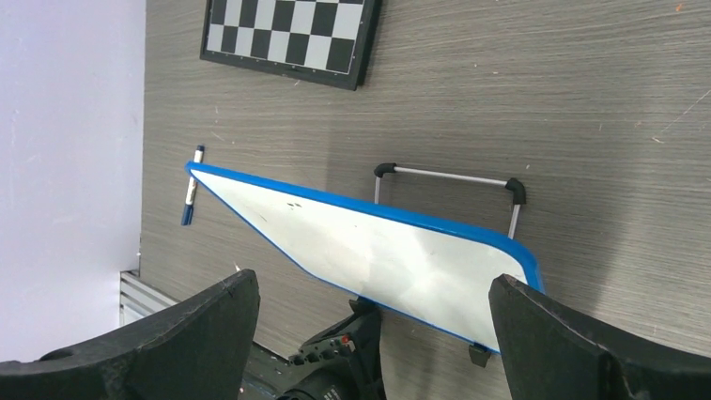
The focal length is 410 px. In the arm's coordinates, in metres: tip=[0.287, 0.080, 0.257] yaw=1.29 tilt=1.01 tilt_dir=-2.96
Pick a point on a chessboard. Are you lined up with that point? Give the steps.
Chessboard: at (302, 39)
Going straight down, the gripper lands at: (461, 263)
Error right in the picture ≈ -0.263 m
Error up in the picture ≈ 0.238 m
Picture right, in the arm's axes = (cos(yaw), sin(yaw)) = (cos(1.29), sin(1.29)) = (0.277, 0.961)
Picture up, in the arm's axes = (-sin(yaw), cos(yaw)) = (-0.961, 0.277)
Move = error right × picture right + error up × picture up = -0.263 × (0.277, 0.961) + 0.238 × (-0.961, 0.277) = (-0.302, -0.187) m
Goal = tip + move = (0.287, 0.080) + (-0.302, -0.187) = (-0.015, -0.107) m
Length of the move = √((-0.302)² + (-0.187)²) = 0.355 m
Lined up (within 0.02 m)? 0.355 ≥ 0.02, so no
